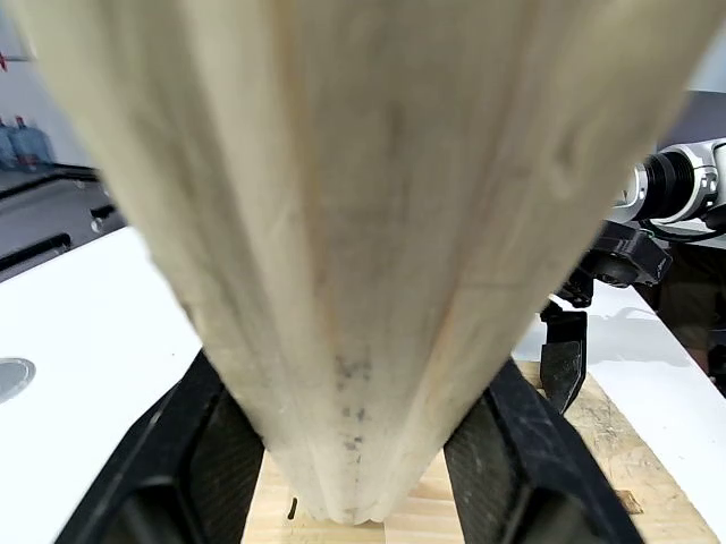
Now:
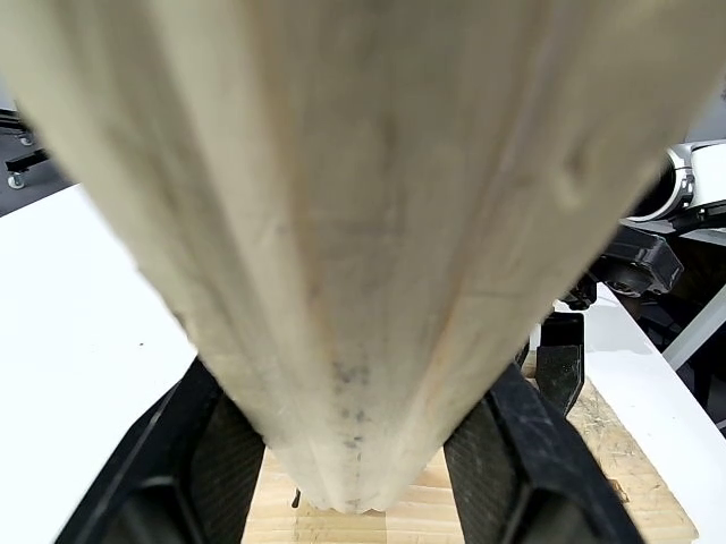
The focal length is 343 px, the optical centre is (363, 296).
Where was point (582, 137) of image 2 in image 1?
moved
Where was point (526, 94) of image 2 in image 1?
moved
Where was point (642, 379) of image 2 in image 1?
[667, 387]
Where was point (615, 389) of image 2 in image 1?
[634, 398]
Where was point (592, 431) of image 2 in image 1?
[603, 441]
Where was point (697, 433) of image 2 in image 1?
out of view
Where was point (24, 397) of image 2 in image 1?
[67, 409]
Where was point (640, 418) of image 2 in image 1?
[661, 428]
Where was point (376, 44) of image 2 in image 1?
moved
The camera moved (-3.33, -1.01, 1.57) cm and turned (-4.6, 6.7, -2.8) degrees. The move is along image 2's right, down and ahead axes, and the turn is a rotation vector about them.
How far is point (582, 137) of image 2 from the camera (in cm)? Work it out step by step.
Same point in image 1: it moved, so can't triangulate
Estimated depth ≈ 3.4 cm
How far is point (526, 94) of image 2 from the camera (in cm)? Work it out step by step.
Same point in image 1: it moved, so can't triangulate
Estimated depth ≈ 3.2 cm
